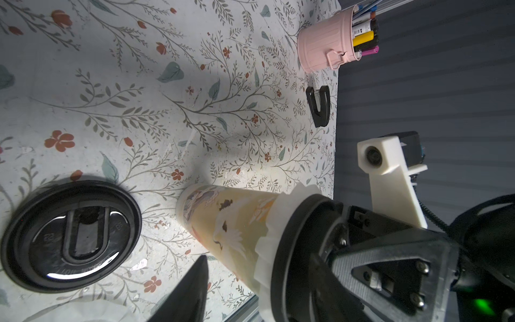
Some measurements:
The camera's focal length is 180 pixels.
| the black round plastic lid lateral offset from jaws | 150 millimeters left |
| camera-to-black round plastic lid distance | 146 millimeters |
